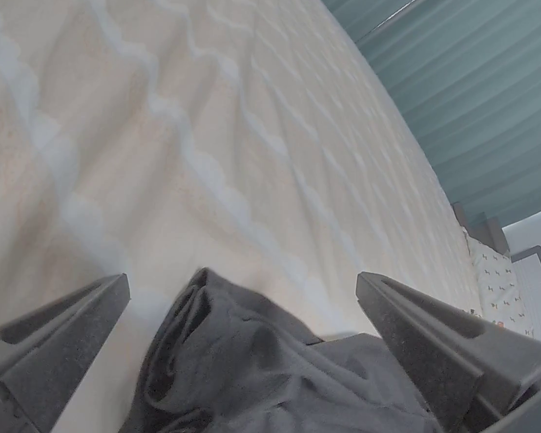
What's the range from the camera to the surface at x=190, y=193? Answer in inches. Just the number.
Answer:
5.5
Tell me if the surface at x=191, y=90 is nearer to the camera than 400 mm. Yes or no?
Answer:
yes
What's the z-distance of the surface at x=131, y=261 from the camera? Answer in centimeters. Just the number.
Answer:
10.6
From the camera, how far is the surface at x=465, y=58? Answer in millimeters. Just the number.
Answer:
1033
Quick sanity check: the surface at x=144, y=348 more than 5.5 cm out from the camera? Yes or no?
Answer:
yes
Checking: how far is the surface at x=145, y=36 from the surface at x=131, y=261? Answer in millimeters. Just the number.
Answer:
158
